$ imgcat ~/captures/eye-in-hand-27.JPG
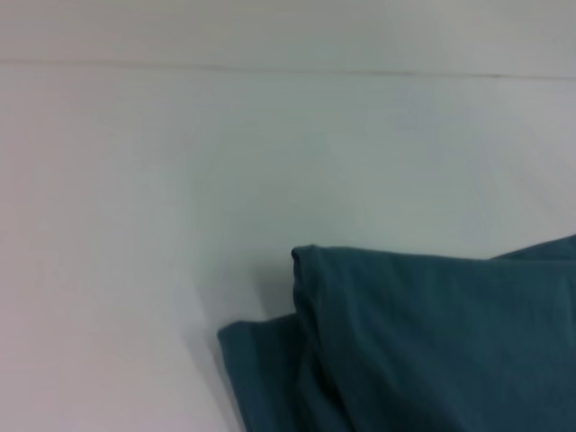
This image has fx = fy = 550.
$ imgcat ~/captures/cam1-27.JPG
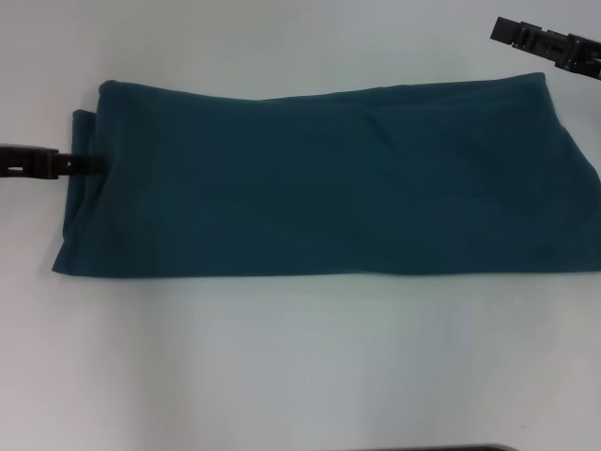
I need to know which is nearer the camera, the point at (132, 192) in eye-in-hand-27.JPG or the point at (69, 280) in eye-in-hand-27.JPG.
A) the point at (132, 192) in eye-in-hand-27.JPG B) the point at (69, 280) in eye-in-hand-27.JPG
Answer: B) the point at (69, 280) in eye-in-hand-27.JPG
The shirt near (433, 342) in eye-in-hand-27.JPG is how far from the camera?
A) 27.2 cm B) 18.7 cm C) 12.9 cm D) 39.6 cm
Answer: A) 27.2 cm
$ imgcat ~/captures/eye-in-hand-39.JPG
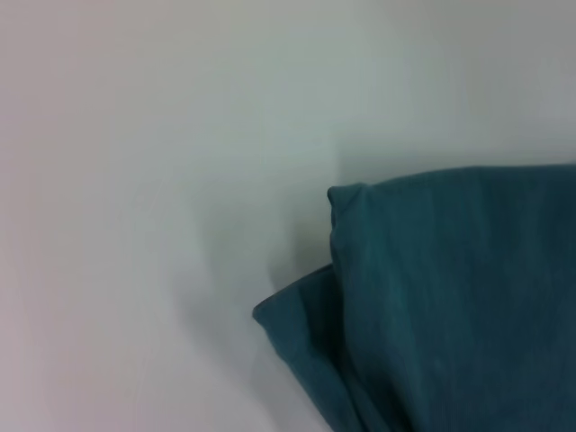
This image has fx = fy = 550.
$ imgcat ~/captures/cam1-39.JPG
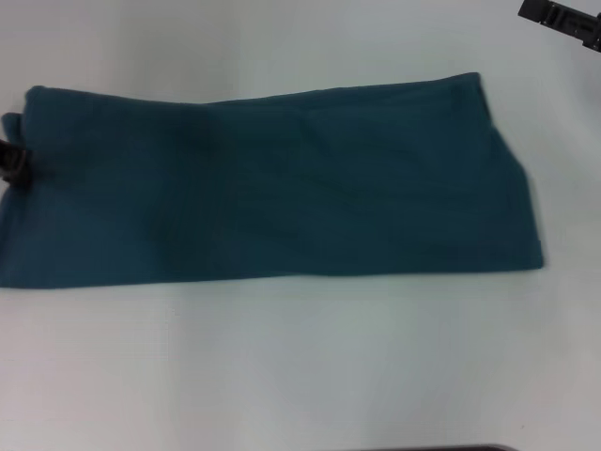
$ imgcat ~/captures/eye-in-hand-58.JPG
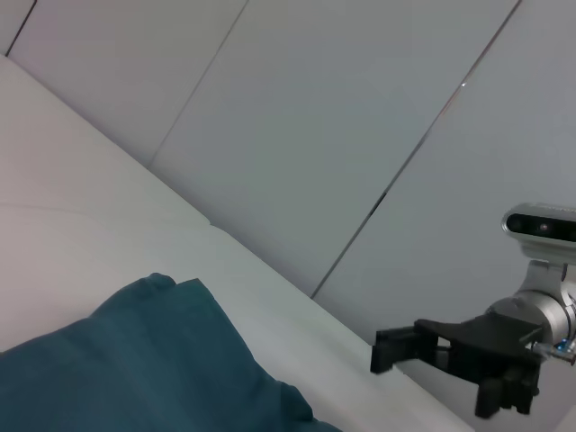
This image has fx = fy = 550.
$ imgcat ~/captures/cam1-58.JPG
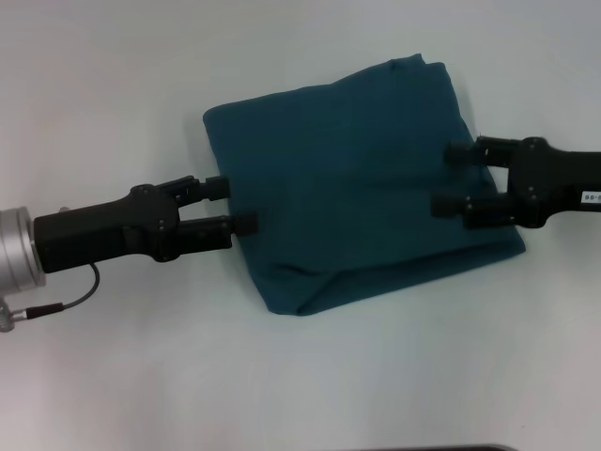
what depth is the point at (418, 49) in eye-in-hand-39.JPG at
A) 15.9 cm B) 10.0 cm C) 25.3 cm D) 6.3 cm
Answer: C) 25.3 cm
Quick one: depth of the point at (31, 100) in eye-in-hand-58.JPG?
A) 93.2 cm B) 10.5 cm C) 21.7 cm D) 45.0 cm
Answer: A) 93.2 cm
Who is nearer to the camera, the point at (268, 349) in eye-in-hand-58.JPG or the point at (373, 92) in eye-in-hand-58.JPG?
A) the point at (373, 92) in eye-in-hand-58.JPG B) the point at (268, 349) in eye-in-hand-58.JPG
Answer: B) the point at (268, 349) in eye-in-hand-58.JPG
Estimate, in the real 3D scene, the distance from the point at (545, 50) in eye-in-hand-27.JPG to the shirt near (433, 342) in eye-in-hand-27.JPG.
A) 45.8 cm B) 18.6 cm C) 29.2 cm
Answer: A) 45.8 cm
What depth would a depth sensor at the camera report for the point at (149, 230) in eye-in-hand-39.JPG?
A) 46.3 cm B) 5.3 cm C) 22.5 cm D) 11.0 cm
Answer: C) 22.5 cm
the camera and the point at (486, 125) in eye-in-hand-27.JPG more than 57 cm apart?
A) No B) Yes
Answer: A) No
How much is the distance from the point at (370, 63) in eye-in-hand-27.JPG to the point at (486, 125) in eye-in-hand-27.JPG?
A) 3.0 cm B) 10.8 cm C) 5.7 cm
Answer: B) 10.8 cm
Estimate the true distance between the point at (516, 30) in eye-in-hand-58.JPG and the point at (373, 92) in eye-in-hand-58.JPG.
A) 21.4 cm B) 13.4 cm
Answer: A) 21.4 cm
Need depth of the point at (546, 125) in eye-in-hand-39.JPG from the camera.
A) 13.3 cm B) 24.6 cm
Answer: B) 24.6 cm
